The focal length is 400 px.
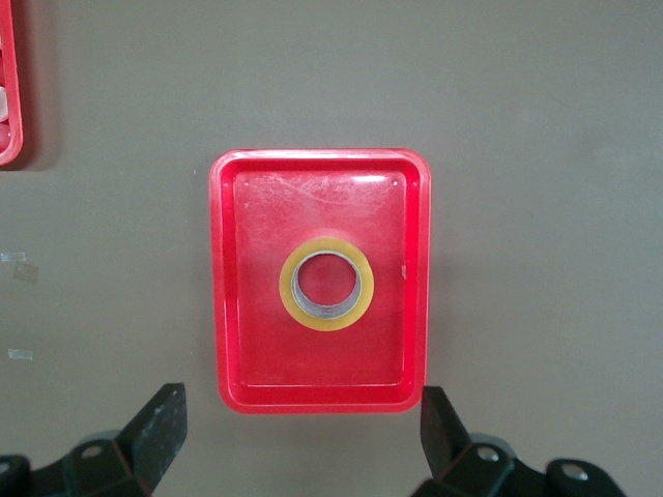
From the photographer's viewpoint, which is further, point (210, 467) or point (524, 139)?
point (210, 467)

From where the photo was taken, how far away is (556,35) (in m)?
0.48

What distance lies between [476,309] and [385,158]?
23.0 centimetres

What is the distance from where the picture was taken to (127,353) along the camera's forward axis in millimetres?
533

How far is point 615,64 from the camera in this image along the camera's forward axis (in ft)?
1.61

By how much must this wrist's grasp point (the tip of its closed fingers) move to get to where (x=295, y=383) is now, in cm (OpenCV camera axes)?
(-4.1, 12.0, 37.4)

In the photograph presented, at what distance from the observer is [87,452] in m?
0.11

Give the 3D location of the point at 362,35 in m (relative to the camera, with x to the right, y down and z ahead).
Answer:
(0.034, -0.260, 0.483)

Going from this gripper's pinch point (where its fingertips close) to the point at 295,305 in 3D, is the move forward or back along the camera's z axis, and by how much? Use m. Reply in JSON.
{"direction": "forward", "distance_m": 0.312}

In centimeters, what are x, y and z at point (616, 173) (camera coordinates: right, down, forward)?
(36.1, -9.8, 50.7)

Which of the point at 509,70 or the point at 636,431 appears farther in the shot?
the point at 636,431

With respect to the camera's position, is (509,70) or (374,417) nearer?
(509,70)

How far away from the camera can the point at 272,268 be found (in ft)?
1.70

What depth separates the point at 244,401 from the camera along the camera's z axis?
1.693ft

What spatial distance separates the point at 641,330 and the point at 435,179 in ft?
1.15

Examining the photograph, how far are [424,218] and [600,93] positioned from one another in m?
0.27

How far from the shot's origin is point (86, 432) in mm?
546

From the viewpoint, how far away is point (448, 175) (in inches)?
19.90

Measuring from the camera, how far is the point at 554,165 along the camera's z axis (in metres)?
0.51

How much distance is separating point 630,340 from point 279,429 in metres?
0.49

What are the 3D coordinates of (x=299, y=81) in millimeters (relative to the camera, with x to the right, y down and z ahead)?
(-42, -207, 490)

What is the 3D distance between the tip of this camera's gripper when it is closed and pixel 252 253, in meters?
0.37

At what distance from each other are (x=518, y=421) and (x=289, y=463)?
12.70 inches

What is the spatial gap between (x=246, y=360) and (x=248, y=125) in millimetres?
304

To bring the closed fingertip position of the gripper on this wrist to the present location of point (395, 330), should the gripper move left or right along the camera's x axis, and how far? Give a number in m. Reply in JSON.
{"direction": "right", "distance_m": 0.092}
